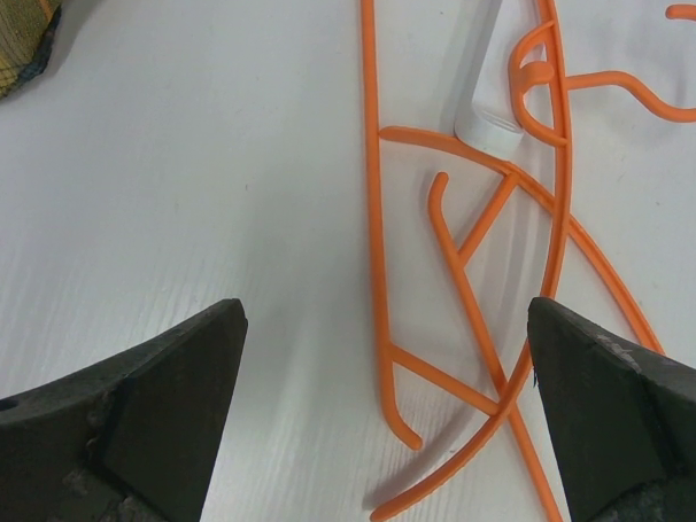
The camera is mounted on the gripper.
forward gap from the fingertips along the tool axis to the hook at (689, 12): 16.7 centimetres
the hook at (689, 12) lateral side relative to the gripper: right
